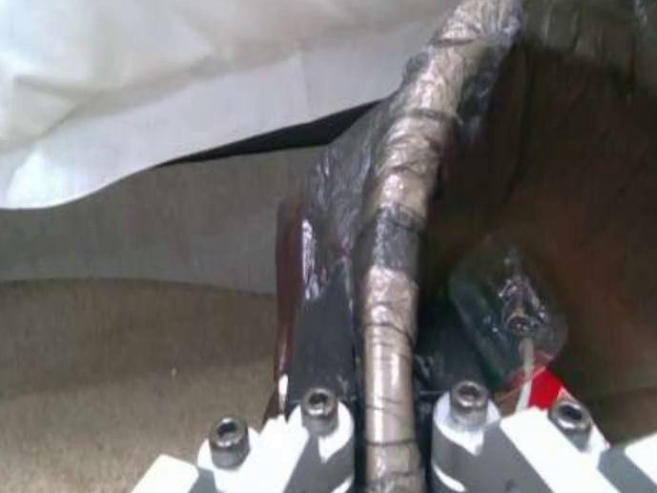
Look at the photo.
Input: Is the spot at pixel (219, 42) nearer to the camera than the spot at pixel (209, 280), or the other way round?
Output: the spot at pixel (219, 42)
Input: Tell me the distance from the viewpoint to the spot at pixel (21, 136).
Output: 29.3 centimeters
Input: nearer the camera? the spot at pixel (118, 297) or the spot at pixel (179, 45)
Output: the spot at pixel (179, 45)
Input: Who's farther from the camera here, the spot at pixel (97, 114) or the spot at pixel (262, 215)?
Output: the spot at pixel (262, 215)
Input: distance the spot at pixel (209, 280) and the spot at pixel (219, 42)
Output: 32.1 centimeters
Input: Kindly provide the distance between the spot at pixel (21, 136) and the spot at pixel (97, 114).
Output: 4.7 centimeters
